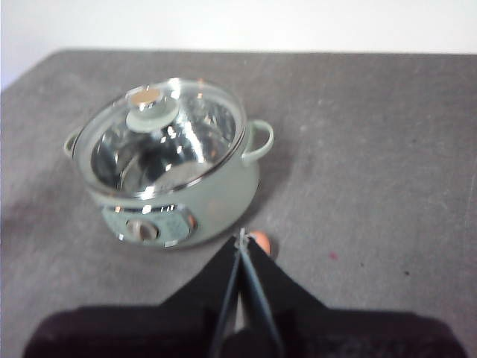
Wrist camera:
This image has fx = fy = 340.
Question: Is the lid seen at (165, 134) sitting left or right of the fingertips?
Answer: left

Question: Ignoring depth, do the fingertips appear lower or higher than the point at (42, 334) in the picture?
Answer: higher

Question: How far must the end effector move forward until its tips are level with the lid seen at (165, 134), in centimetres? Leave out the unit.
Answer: 40.8

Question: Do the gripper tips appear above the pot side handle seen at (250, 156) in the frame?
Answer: no

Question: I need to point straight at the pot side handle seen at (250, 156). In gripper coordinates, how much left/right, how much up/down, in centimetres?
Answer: right: 0.9 / down: 5.6

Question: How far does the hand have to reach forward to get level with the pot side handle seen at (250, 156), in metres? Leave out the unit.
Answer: 0.293

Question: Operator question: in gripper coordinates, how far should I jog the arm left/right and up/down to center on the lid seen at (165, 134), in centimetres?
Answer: left: 12.5 / down: 5.7

